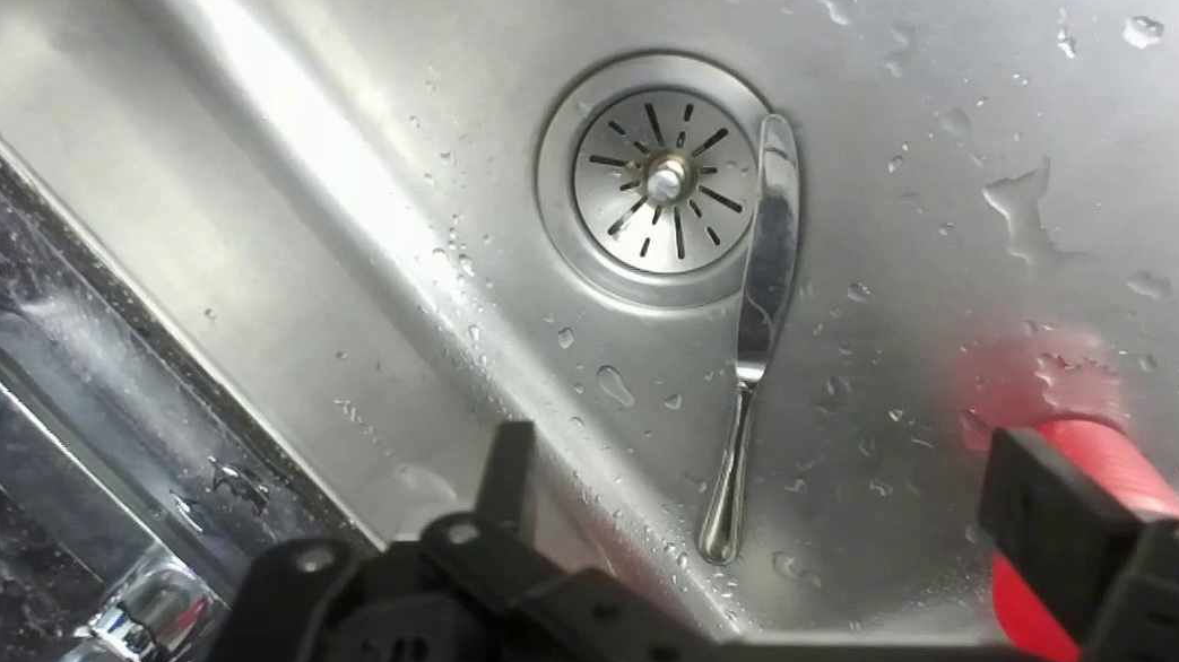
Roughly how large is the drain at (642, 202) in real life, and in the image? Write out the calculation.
Real size ~ 10.9 cm
Edges: (628, 299), (664, 55)
Apparent size = sqrt((664 - 628)**2 + (299 - 55)**2) = 247 px
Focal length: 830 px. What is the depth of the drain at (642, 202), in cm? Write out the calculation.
Distance from the camera = focal length * real size / apparent size = 830 * 10.9 / 247 = 36.6 cm
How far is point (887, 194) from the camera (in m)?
0.33
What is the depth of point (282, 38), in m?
0.36
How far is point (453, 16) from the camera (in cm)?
34.8
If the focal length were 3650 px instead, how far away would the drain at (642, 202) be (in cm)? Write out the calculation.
Distance from the camera = focal length * real size / apparent size = 3650 * 10.9 / 247 = 161.1 cm
